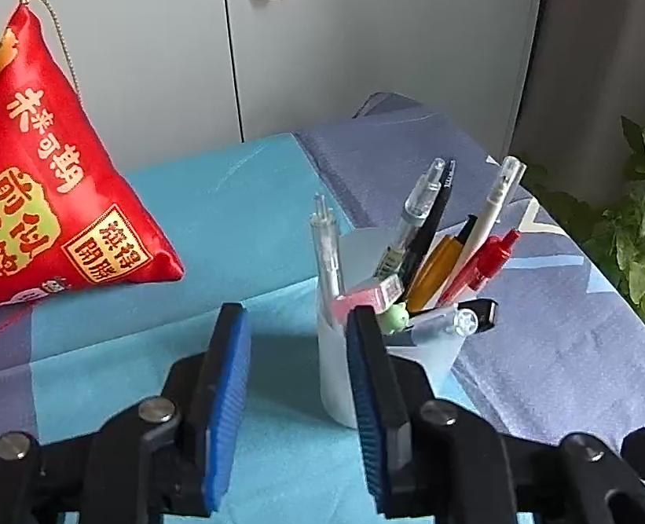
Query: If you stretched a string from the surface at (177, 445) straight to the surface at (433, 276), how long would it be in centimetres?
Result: 16.6 cm.
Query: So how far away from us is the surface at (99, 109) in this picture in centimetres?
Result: 54.7 cm.
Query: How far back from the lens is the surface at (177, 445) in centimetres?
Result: 7.3 cm.
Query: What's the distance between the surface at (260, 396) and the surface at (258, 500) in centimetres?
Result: 6.4 cm.
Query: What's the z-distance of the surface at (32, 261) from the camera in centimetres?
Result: 25.6 cm.
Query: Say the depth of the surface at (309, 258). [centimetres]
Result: 34.7 cm.
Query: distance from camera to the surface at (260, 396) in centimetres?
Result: 27.5 cm.
